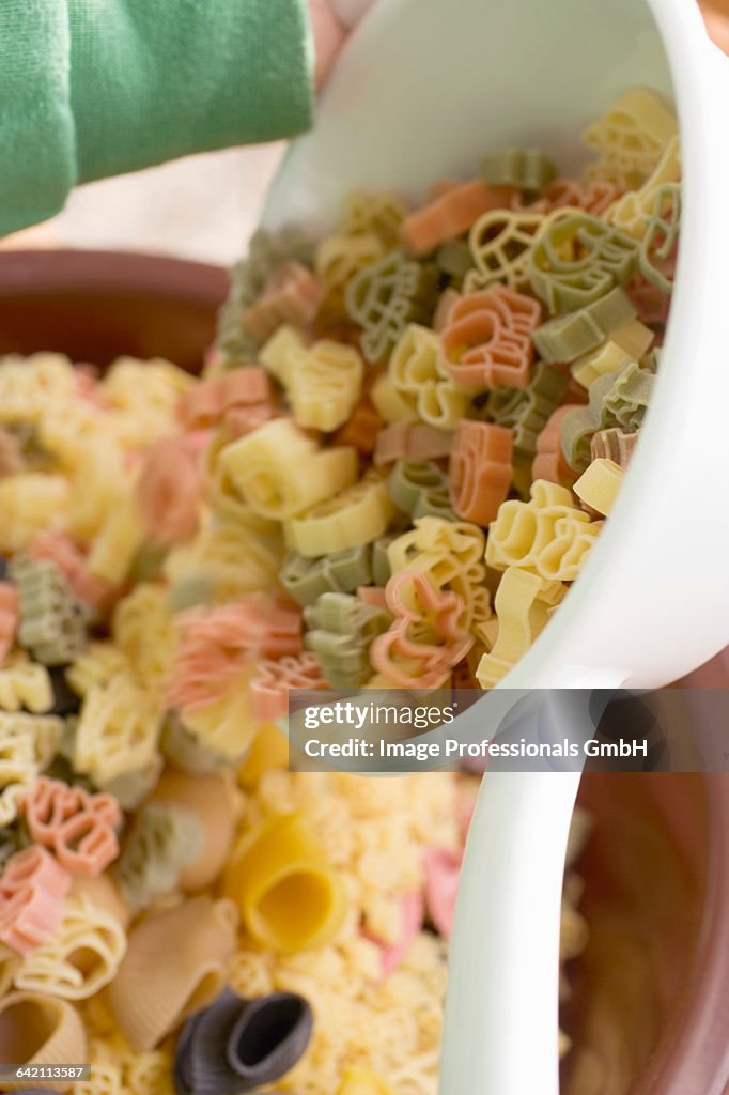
Set the gripper width for the yellow pasta shape at pixel x=172, y=968: how wide is it?
~0.8 in
Set the gripper width for the animal-shaped pasta at pixel x=542, y=535: how wide is it?
~0.6 in
Set the gripper width for the green pasta shape at pixel x=47, y=612: how wide is it?
~0.5 in
Estimate how far from the lens the animal-shaped pasta at pixel x=542, y=535 is.
~9.9 in
What is the true length of the green pasta shape at pixel x=47, y=612, not its size in pixels?
~1.0 in
